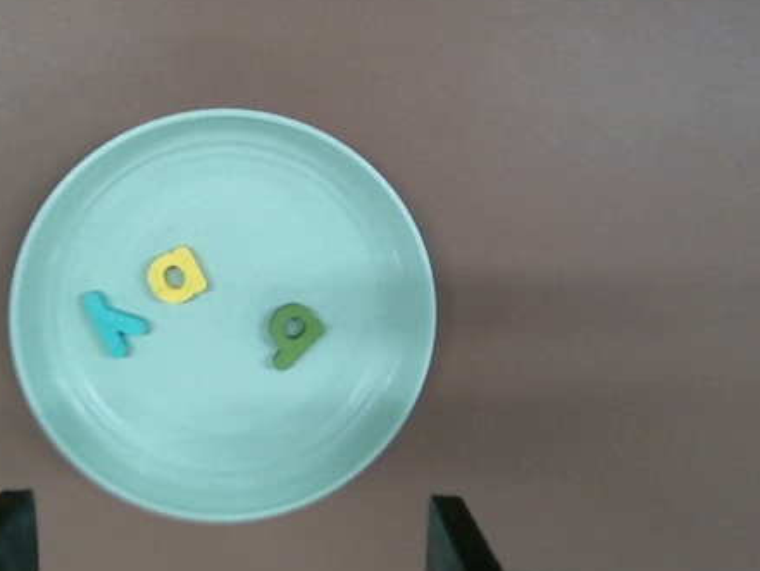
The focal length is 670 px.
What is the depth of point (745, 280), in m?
0.356
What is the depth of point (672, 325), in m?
0.357
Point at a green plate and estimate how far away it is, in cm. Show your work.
Location: (186, 426)
Opposite edges: (9, 316), (435, 316)
Apparent size = 435 − 9 = 426 px
Physical size ≈ 19.8 cm
Depth = focal length × physical size / apparent size = 670 × 19.8 / 426 = 31.1 cm
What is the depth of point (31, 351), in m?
0.310
